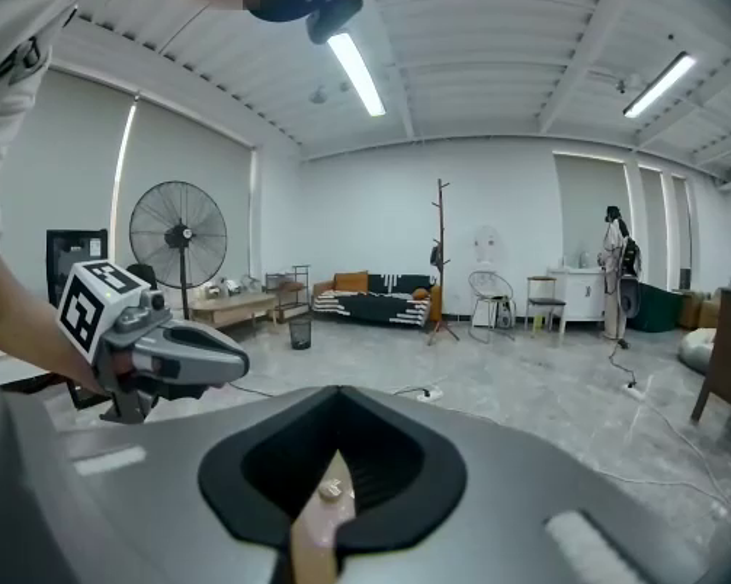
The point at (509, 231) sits 2.81m from the camera.
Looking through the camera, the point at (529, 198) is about 2.66m away.
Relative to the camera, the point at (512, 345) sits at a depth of 2.18m.
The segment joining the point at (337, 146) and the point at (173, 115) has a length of 2.46m.
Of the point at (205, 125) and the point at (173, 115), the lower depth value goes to the point at (173, 115).
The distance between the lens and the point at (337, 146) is 3.21m.
